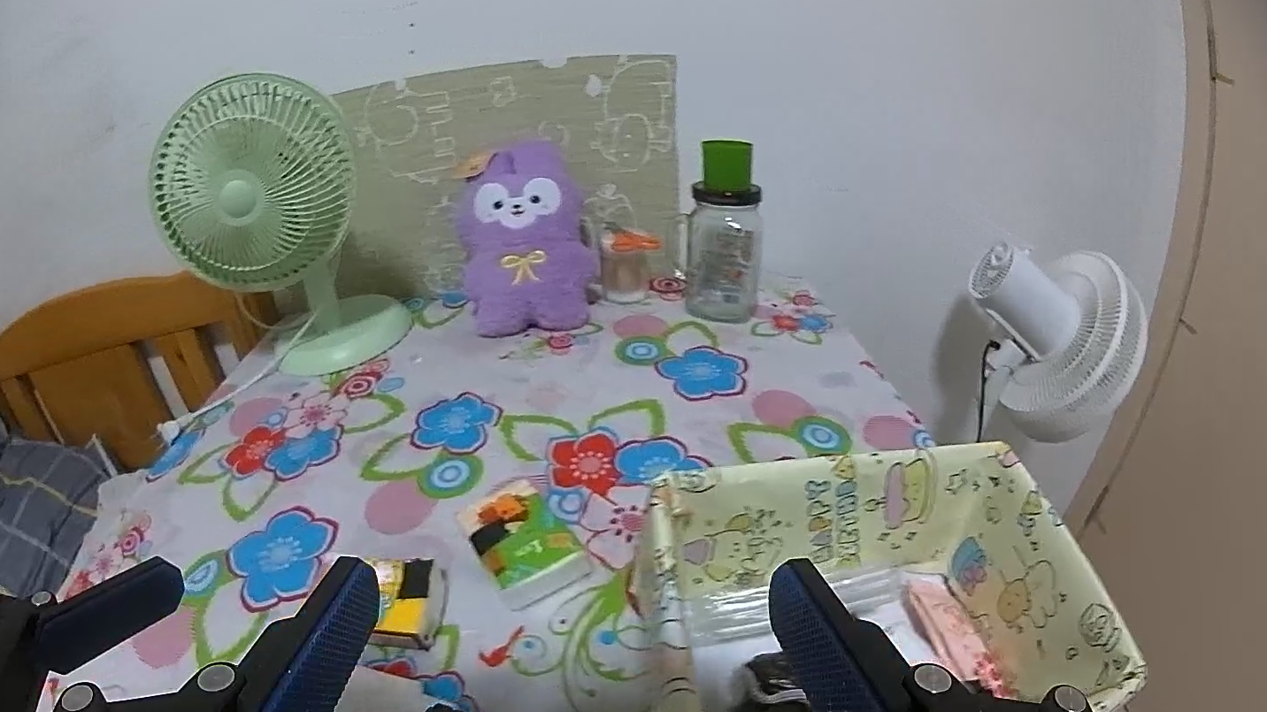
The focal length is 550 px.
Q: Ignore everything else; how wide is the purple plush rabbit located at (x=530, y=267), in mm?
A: 122 millimetres
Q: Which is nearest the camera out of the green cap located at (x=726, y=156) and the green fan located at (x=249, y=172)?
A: The green fan
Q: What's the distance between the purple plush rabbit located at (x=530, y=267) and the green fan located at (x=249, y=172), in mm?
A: 291 millimetres
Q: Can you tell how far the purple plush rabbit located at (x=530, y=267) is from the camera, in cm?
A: 53.5 centimetres
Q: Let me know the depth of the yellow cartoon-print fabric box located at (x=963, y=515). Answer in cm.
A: 23.8 centimetres
